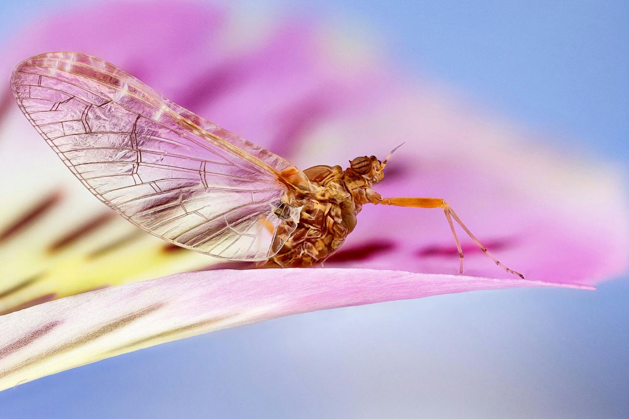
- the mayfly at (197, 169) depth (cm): 2.5
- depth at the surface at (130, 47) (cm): 2.8
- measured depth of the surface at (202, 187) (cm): 2.5
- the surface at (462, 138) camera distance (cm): 2.9
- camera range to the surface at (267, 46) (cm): 2.9
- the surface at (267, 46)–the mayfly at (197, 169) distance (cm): 0.6
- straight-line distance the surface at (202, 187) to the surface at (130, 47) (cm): 0.6
